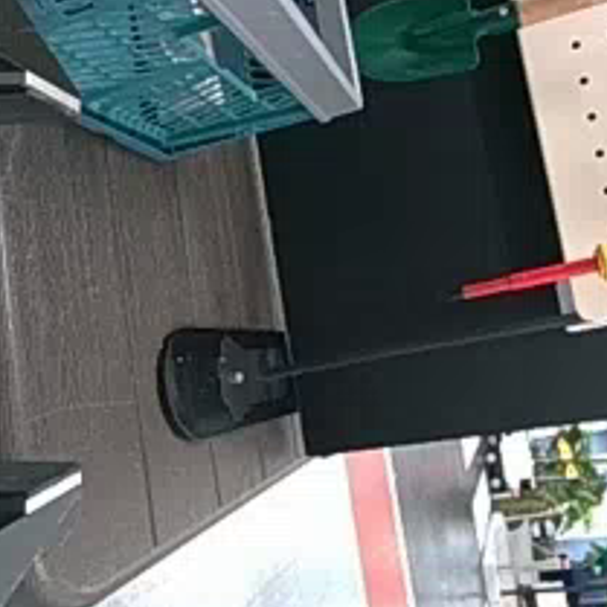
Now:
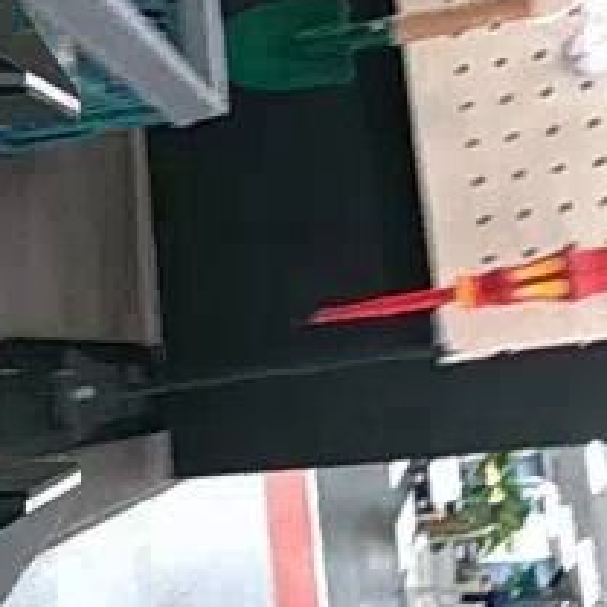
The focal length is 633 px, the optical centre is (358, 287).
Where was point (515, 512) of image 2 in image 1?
[592, 488]
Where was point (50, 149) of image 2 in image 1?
[190, 153]
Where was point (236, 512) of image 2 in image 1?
[326, 494]
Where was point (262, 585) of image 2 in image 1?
[349, 566]
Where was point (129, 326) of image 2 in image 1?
[261, 316]
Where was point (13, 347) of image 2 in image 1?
[182, 337]
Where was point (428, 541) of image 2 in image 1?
[504, 520]
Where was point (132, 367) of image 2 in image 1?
[270, 353]
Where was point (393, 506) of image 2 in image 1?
[468, 486]
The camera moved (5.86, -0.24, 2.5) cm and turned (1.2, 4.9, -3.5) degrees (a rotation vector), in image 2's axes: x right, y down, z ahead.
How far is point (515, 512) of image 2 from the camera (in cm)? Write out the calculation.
In image 1: (592, 488)
Lens distortion: small
Corrected for the turn = (592, 488) rotated by (-1.2, -4.9, 3.5) degrees = (521, 509)
Parallax in x = 521 − 515 = 6 px, too small to triangulate
Depth by eye ≈ 429.9 cm
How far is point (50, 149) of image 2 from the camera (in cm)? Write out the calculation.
In image 1: (190, 153)
Lens distortion: small
Corrected for the turn = (190, 153) rotated by (-1.2, -4.9, 3.5) degrees = (140, 152)
Parallax in x = 140 − 50 = 90 px
Pixels from centre = 140 − 358 = -218 px
Depth = (focal length × move right − pixels from centre × move ahead) / parallax = (633 × 5.86 − (-218) × 2.5) / 90 = (3709.38 − (-545)) / 90 = 4254.38 / 90 = 47.3 cm
